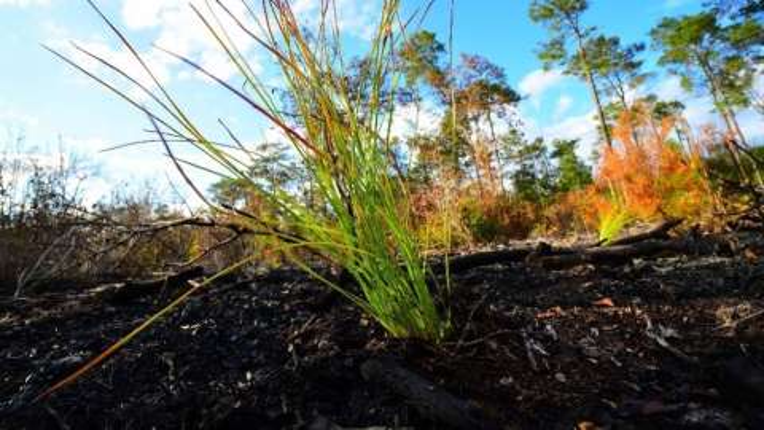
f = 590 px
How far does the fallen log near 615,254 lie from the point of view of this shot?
About 13.1 feet.
